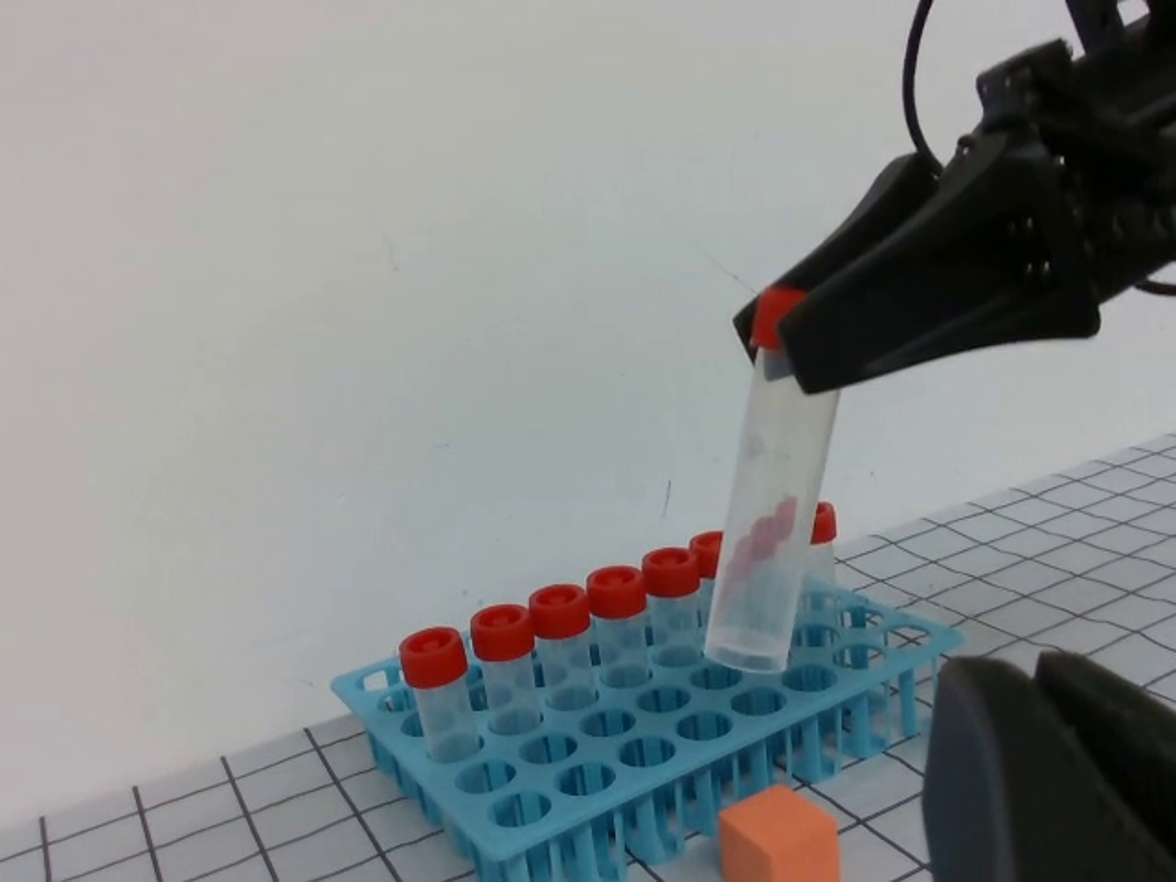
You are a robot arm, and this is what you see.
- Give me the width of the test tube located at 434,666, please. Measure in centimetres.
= 2.4
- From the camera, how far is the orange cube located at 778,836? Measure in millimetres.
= 460
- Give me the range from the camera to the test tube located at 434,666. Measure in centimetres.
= 50.3
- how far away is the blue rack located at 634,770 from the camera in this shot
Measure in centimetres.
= 49.3
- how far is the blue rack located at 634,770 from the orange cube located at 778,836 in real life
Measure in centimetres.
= 6.8
